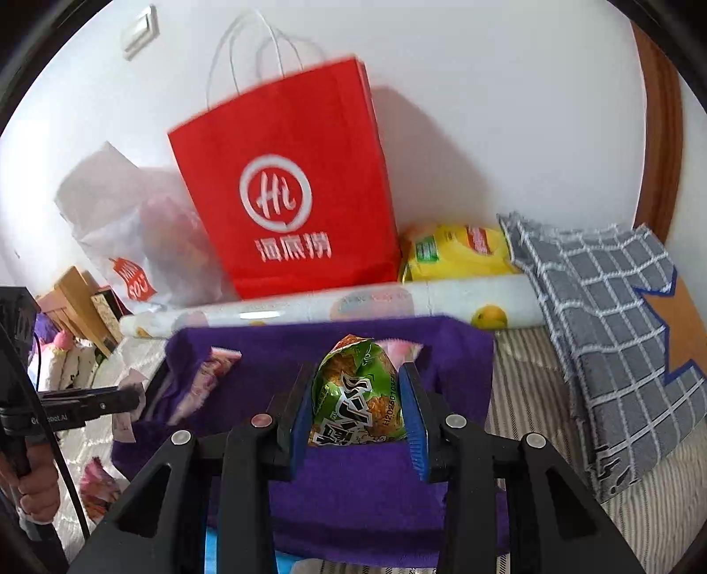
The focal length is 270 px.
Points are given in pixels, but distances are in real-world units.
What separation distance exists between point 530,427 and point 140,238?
1.589 feet

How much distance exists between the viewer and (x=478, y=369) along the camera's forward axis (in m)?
0.209

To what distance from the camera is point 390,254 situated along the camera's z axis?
0.290 m

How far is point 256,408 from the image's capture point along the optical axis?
9.30 inches

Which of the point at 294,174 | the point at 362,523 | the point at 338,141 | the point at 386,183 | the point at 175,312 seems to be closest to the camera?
the point at 362,523

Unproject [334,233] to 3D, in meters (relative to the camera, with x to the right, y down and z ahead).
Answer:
(-0.025, -0.070, 0.276)

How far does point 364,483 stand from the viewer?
167 mm

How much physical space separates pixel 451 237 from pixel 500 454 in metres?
0.305

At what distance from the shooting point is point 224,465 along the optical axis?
2.02 inches

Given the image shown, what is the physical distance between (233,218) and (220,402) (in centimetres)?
20.6

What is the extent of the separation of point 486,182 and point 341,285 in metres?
0.241

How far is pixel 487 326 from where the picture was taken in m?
0.248

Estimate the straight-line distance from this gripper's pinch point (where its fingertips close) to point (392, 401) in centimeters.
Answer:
3.1

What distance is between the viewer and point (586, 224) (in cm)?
31.6

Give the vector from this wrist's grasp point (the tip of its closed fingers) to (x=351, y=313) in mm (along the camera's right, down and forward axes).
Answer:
(-9, -24, 139)

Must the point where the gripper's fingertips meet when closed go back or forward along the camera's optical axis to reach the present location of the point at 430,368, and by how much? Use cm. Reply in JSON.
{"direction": "forward", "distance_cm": 10.1}

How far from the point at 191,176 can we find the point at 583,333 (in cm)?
42.0

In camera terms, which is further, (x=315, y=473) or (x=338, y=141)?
(x=338, y=141)

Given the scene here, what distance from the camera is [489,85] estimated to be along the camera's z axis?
227 millimetres

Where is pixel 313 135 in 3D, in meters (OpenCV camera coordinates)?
(-0.041, -0.147, 0.208)

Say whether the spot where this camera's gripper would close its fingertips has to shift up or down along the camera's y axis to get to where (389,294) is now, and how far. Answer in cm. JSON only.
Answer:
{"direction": "up", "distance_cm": 4.3}

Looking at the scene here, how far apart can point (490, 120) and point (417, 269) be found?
22.1cm

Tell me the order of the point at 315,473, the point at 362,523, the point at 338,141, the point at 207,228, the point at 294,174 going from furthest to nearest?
the point at 207,228 → the point at 294,174 → the point at 338,141 → the point at 315,473 → the point at 362,523

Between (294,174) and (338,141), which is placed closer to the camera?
(338,141)

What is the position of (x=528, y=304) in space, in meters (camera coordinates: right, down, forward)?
(0.173, 0.004, 0.240)

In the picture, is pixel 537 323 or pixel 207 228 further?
pixel 207 228

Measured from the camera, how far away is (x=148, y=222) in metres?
0.275
